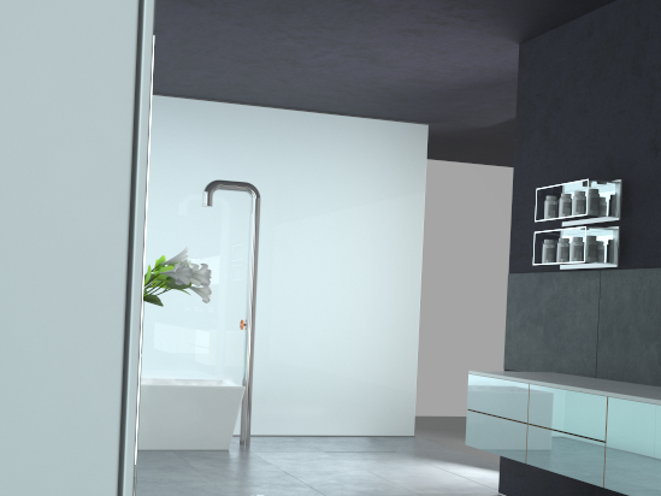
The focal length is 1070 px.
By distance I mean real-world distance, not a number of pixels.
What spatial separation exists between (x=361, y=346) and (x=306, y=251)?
4.30 ft

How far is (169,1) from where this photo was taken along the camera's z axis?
834cm

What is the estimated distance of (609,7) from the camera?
7795 mm

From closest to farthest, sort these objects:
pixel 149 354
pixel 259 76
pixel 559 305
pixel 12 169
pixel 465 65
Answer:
pixel 12 169
pixel 559 305
pixel 465 65
pixel 259 76
pixel 149 354

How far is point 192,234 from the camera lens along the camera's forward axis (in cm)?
1203

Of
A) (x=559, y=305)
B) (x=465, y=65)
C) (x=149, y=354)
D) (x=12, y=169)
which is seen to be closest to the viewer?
(x=12, y=169)

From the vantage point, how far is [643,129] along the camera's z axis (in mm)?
7275

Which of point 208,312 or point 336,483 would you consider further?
point 208,312

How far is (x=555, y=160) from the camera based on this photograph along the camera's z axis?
329 inches

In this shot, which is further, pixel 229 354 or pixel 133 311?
pixel 229 354

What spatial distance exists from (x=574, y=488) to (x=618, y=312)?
54.8 inches

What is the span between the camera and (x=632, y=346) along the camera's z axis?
7.16m

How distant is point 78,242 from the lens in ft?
5.10

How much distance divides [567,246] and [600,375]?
3.19ft

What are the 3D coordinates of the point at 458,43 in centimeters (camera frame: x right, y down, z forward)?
(108, -172, 916)

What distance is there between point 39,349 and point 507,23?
24.3 feet

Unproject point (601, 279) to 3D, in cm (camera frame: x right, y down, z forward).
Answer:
(193, 23, 759)

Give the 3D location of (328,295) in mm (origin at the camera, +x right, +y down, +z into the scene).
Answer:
(-28, 560, 12503)

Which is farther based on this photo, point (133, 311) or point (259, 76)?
point (259, 76)

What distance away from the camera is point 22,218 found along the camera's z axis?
5.02ft

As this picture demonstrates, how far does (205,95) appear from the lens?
1195cm

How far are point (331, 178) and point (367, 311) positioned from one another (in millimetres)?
1616

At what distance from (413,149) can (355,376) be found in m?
2.80
